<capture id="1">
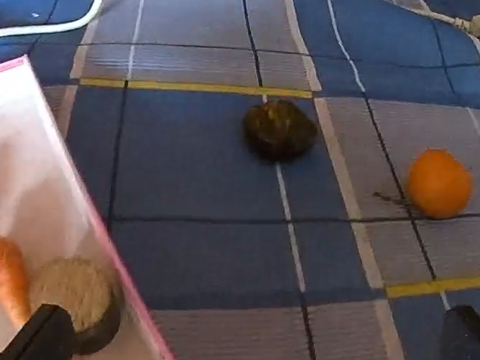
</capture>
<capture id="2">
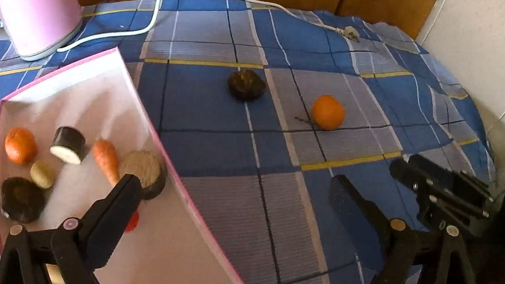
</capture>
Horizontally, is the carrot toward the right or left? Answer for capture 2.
left
